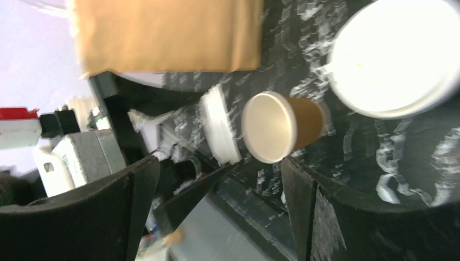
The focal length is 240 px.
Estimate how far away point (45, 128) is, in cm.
11.8
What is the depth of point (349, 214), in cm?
6.7
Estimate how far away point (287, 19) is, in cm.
35.3
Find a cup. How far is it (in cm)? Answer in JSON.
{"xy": [281, 119], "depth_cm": 26.7}
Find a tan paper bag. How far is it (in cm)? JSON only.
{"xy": [139, 35], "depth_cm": 29.1}
